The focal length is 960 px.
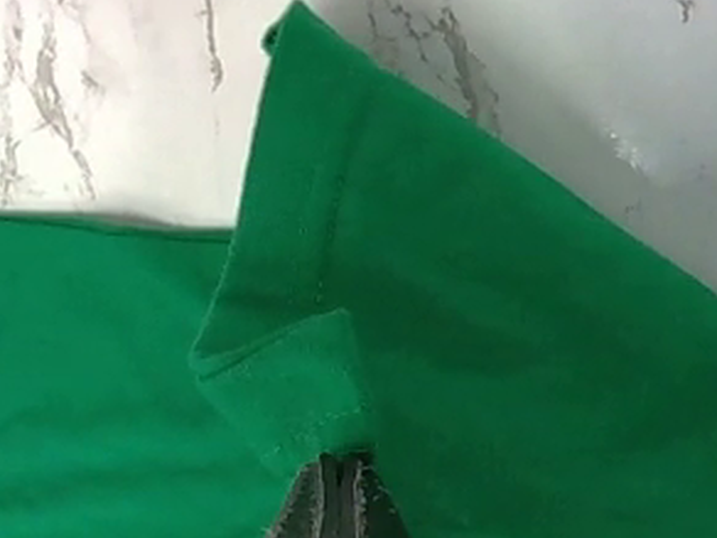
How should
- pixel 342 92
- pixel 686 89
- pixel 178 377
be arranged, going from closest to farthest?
pixel 686 89 < pixel 342 92 < pixel 178 377

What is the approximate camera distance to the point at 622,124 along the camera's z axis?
20.9 cm

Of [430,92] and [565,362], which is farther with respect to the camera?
[430,92]

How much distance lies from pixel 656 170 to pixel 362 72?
0.226ft

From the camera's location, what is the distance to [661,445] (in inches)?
8.08

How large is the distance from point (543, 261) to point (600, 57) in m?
0.045

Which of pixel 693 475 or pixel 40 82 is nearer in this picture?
pixel 693 475

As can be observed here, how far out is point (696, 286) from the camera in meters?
0.202

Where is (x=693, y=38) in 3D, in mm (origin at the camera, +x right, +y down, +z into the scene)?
(68, -46, 198)

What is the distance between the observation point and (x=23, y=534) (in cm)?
37.2

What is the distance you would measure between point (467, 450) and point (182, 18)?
144 mm

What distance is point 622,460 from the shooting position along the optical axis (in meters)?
0.209

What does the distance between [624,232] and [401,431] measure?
0.067 meters

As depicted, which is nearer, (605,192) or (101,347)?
(605,192)

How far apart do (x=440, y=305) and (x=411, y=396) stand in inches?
0.87

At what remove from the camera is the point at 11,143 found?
32.8 cm

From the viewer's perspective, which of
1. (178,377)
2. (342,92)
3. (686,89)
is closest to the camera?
(686,89)

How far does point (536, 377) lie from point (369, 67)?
0.080 m

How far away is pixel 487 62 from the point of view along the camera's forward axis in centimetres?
22.5

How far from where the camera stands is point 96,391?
1.079 feet

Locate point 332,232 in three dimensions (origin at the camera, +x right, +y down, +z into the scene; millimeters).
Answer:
(-6, -8, 220)

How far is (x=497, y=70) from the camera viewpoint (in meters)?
0.223

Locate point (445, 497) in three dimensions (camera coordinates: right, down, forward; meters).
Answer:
(0.020, 0.053, 0.221)
